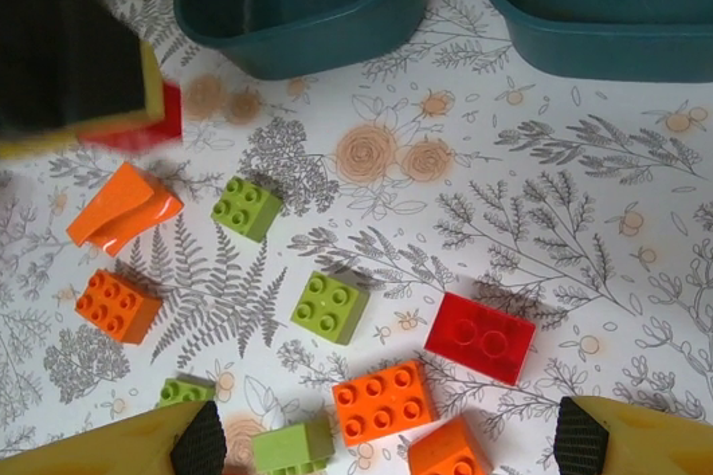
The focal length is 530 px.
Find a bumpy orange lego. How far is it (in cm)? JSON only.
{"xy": [447, 459], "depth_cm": 24.1}
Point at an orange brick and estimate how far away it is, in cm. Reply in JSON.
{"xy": [387, 401], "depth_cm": 26.8}
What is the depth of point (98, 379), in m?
0.349
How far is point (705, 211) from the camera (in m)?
0.265
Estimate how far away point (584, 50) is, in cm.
25.6
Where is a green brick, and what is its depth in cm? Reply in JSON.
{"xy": [330, 307], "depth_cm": 29.2}
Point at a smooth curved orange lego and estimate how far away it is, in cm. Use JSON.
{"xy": [133, 203], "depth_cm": 34.2}
